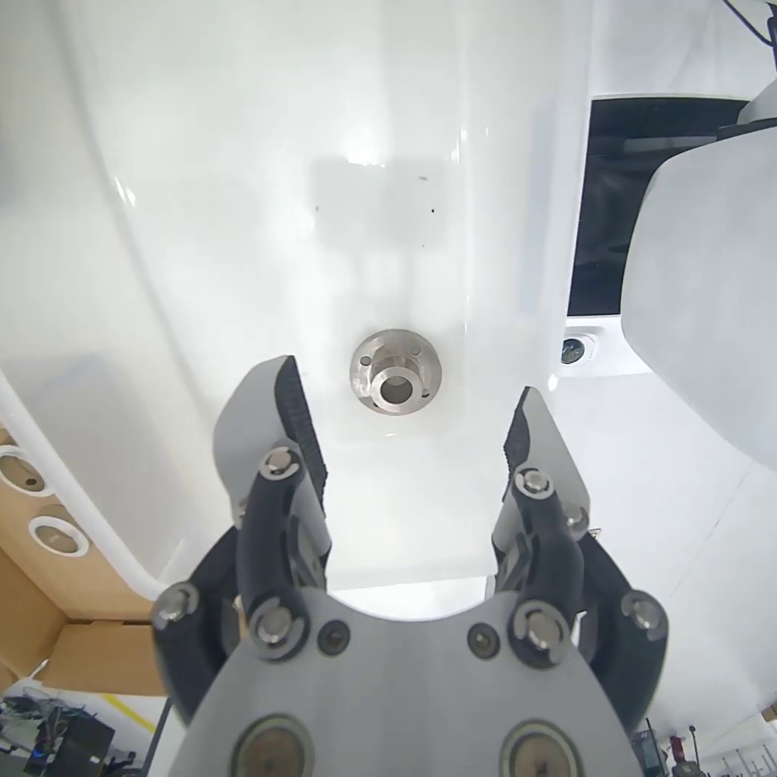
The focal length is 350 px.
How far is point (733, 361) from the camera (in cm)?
17.9
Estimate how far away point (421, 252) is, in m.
0.188
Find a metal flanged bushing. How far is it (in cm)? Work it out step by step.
Position in the image: (394, 368)
Edges: (350, 372), (441, 372)
Size in pixels = 441 - 350 = 91 px
Actual size ~ 5.4 cm
Depth = focal length * actual size / size in pixels = 350 * 5.4 / 91 = 20.8 cm
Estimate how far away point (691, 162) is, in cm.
20.8
